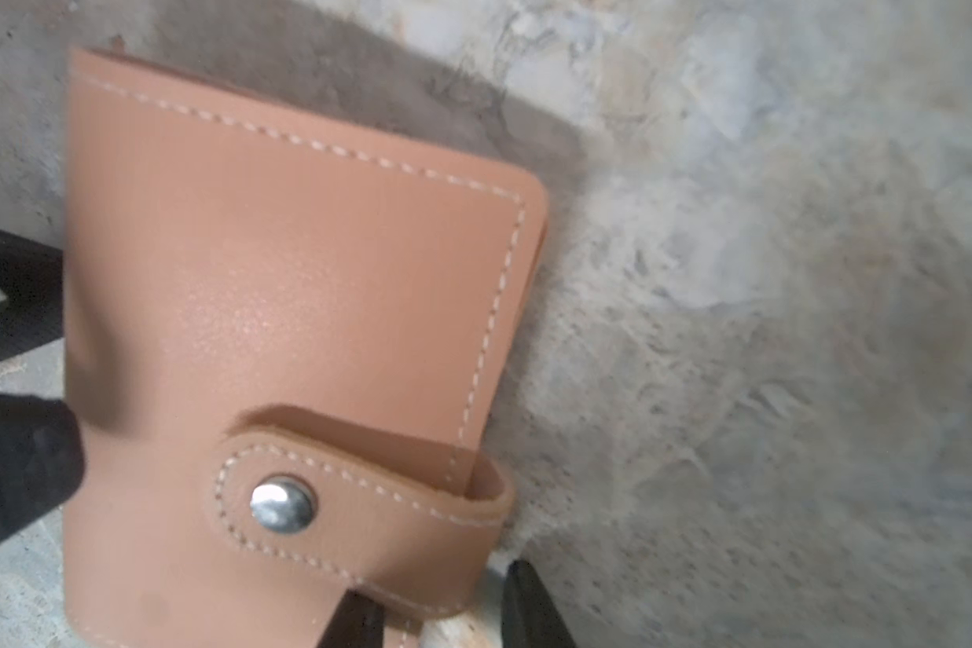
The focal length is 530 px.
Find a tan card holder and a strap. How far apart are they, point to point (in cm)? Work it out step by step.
Tan card holder: at (302, 261), depth: about 7.3 cm
Strap: at (401, 539), depth: about 7.9 cm
Difference in the image plane: about 4.1 cm
Depth difference = 7.9 - 7.3 = 0.6 cm
Straight-line distance = sqrt(difference in the image plane^2 + depth difference^2) = sqrt(4.1^2 + 0.6^2) = 4.1 cm
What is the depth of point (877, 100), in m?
0.063
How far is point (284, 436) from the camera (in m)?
0.078
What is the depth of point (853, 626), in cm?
7.7
